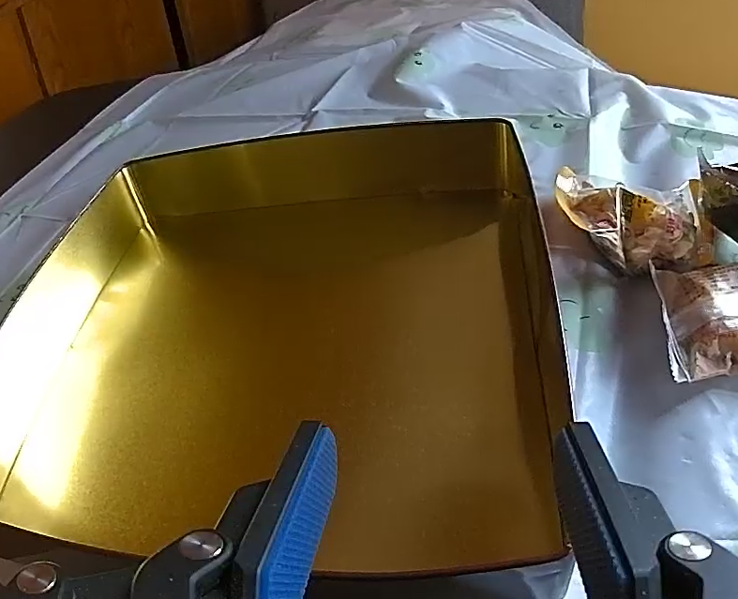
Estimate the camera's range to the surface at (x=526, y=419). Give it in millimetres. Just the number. 239
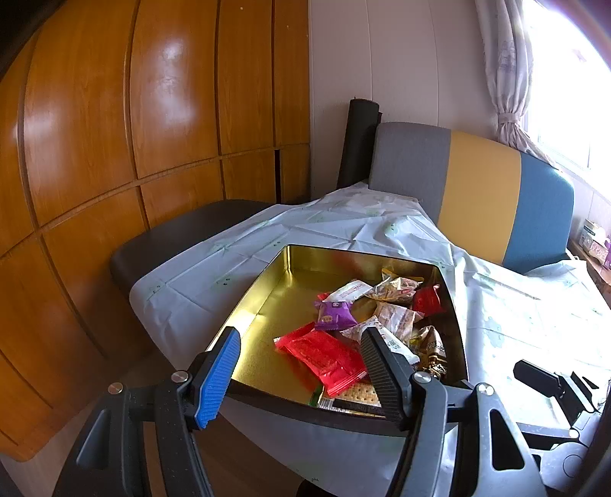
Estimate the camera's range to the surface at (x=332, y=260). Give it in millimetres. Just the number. 413
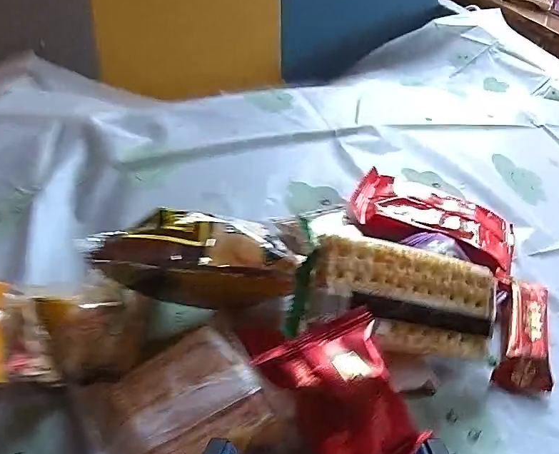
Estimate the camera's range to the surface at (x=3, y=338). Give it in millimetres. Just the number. 189
